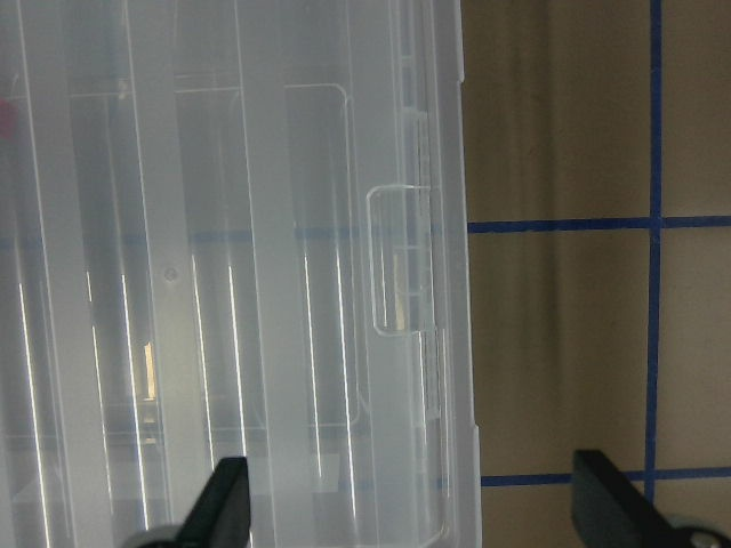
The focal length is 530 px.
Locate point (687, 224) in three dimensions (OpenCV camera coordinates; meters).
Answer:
(0.289, -0.045, 0.480)

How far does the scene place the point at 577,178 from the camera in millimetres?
476

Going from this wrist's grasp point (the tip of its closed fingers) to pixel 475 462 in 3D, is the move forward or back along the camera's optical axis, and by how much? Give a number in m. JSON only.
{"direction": "forward", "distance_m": 0.169}

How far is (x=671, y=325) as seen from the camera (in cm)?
48.8

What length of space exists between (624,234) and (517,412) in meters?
0.189

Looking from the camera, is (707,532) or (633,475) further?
(633,475)

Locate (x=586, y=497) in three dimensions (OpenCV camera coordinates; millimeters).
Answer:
(56, 57, 135)

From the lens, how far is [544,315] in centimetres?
48.6

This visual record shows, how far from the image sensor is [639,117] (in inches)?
18.57

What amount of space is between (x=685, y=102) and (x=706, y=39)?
0.057 metres

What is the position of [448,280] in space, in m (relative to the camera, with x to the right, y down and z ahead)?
(0.047, 0.004, 0.310)

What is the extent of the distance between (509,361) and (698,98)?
28.8 cm

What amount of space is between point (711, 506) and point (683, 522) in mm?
32

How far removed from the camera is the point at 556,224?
479 millimetres

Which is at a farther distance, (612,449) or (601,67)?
(612,449)

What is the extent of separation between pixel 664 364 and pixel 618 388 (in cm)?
4.8

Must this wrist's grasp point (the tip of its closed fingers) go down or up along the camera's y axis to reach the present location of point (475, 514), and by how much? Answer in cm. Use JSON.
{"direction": "down", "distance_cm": 9.3}

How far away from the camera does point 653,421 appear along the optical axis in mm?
496

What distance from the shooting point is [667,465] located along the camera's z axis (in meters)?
0.500

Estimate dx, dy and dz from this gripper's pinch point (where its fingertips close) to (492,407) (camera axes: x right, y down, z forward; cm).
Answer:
(10.4, 6.6, 33.3)

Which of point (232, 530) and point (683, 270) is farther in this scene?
point (683, 270)

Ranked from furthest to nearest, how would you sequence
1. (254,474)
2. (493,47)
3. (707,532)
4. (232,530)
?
(493,47)
(254,474)
(232,530)
(707,532)

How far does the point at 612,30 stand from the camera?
465mm

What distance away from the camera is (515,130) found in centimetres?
47.2

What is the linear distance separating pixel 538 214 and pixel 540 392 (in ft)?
0.539

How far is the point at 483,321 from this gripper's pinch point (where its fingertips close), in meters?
0.340

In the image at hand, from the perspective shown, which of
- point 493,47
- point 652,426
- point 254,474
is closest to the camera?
point 254,474
